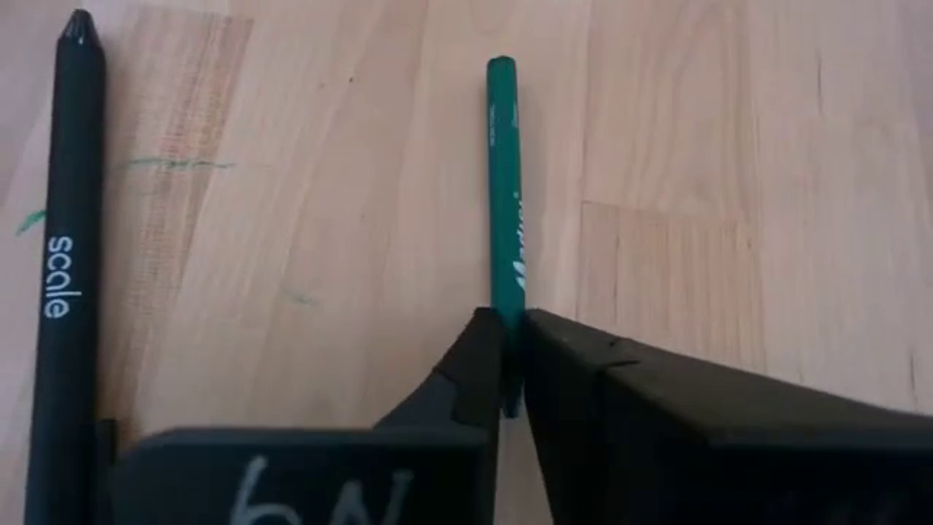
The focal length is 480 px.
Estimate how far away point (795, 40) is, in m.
0.139
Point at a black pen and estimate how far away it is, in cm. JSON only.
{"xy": [66, 292], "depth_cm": 10.2}
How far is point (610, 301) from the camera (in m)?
0.117
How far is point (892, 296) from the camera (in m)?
0.123
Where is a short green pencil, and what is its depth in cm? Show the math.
Location: (505, 174)
Edge pixels: (503, 56), (510, 417)
Span in the image = √((510 − 503)² + (417 − 56)²) = 361 px
Real span ≈ 9.0 cm
Distance = focal length × real span / span in the image = 480 × 9.0 / 361 = 12.0 cm
